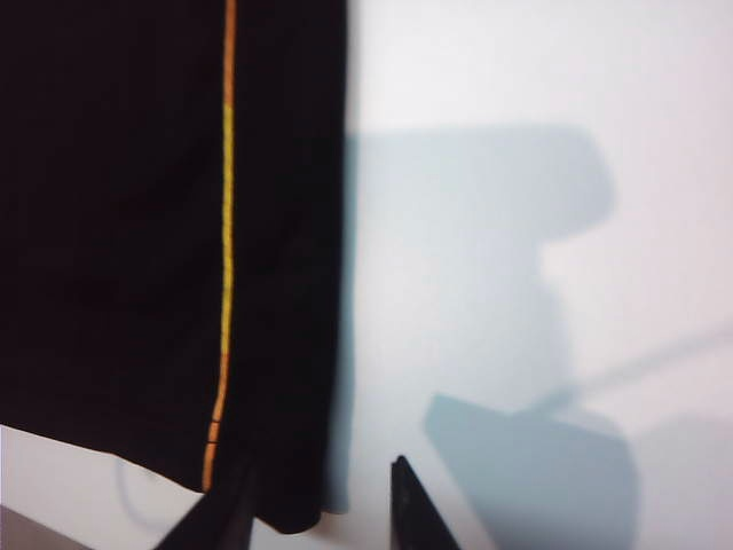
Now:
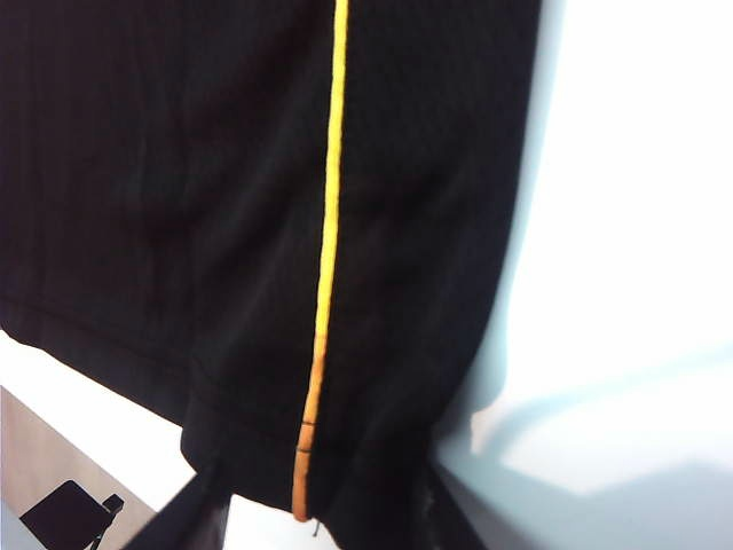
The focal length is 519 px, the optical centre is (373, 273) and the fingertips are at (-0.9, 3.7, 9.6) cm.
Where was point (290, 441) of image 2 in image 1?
[197, 438]
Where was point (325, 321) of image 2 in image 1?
[227, 343]
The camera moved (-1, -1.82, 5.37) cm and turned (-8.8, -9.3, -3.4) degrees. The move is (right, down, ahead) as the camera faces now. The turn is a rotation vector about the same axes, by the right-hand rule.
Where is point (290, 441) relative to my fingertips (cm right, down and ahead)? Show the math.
Same point in image 1: (197, 438)
Lens distortion: small
Corrected for the turn = (197, 438) rotated by (8.8, 9.3, 3.4) degrees = (285, 341)
Shift in y = 341 − 441 = -100 px
Pixels from centre = 341 − 273 = 68 px
Depth = (focal length × move down − pixels from centre × move ahead) ÷ shift = (519 × (-1.82) − 68 × 5.37) ÷ (-100) = (-944.58 − 365.16) ÷ (-100) = -1309.74 ÷ (-100) = 13.1 cm
Right of the camera = (x − centre x) × depth ÷ focal length = (290 − 373) × 13.1 ÷ 519 = -2.1 cm
Down from the camera = (y − centre y) × depth ÷ focal length = (441 − 273) × 13.1 ÷ 519 = 4.2 cm
Offset = (right, down, depth) − fingertips = (-2.1, 4.2, 13.1) − (-0.9, 3.7, 9.6) = (-1.2, 0.5, 3.5) cm
If I closed now, would that point be between the fingertips? no
